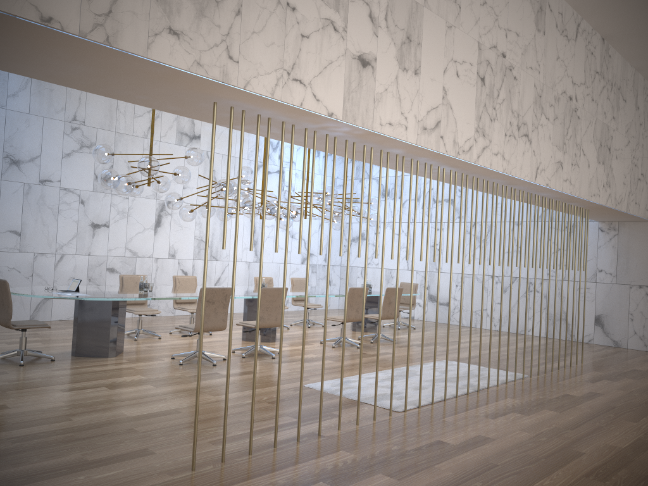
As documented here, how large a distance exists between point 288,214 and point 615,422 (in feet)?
12.7

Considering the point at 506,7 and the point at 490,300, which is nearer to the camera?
the point at 506,7

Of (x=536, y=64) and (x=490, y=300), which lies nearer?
(x=536, y=64)

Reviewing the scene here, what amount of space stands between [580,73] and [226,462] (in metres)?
7.00

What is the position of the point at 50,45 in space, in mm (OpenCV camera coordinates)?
(-1458, -1056, 2997)

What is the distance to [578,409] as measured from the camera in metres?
5.92

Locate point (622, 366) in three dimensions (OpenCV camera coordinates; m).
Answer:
(4.68, 1.94, 8.80)

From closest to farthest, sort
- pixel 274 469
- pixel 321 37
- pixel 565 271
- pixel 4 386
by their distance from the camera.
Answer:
pixel 274 469 → pixel 321 37 → pixel 4 386 → pixel 565 271

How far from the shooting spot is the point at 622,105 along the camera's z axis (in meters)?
9.23

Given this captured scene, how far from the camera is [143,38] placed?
10.1ft

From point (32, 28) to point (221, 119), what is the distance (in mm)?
1812

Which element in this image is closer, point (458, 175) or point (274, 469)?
point (274, 469)

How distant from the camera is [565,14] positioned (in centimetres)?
740

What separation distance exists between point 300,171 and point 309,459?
11.6 metres

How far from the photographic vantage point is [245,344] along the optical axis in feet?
29.4

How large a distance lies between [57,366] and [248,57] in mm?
4784

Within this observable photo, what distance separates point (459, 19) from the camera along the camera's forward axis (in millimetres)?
5478

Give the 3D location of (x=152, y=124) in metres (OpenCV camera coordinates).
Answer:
(-2.45, -1.70, 8.03)

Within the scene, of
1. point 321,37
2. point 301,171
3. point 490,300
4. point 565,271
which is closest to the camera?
point 321,37

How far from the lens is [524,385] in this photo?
7.00m

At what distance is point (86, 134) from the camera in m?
10.9

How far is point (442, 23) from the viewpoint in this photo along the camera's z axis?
17.2 feet

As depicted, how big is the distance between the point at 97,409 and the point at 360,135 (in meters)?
3.32
